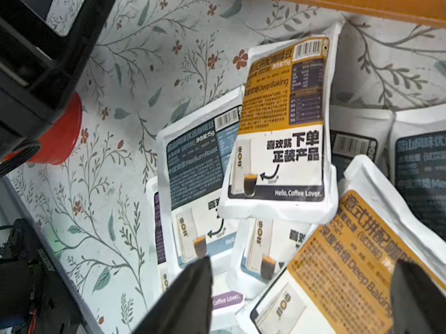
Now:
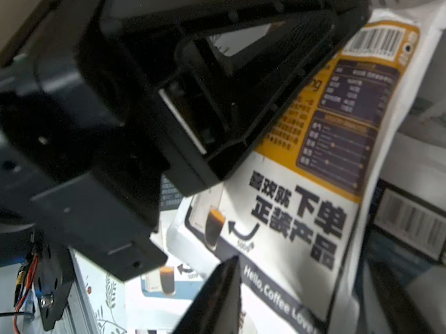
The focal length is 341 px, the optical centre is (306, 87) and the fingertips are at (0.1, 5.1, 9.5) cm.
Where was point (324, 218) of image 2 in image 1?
[310, 139]
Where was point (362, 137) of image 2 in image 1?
[315, 94]
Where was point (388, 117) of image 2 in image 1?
[325, 81]
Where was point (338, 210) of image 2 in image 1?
[314, 132]
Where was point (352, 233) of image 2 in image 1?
[323, 137]
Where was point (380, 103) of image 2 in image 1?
[319, 76]
